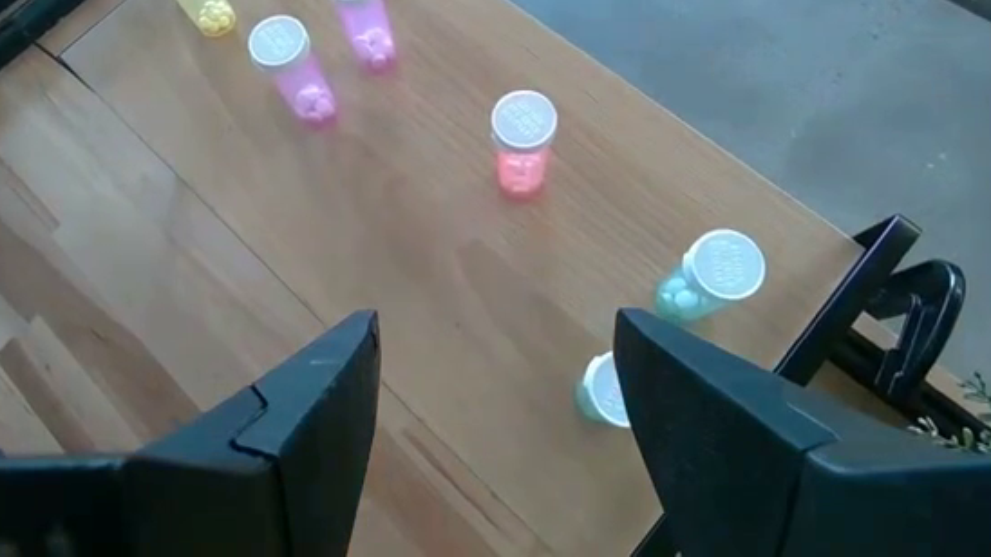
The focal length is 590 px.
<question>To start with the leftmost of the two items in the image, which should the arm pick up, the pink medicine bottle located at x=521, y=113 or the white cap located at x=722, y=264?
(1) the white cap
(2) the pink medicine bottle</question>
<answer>2</answer>
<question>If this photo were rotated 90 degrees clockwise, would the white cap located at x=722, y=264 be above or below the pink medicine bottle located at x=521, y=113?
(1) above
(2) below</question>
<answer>2</answer>
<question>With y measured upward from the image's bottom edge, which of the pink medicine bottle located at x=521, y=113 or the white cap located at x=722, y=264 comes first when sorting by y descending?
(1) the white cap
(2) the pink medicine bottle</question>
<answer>2</answer>
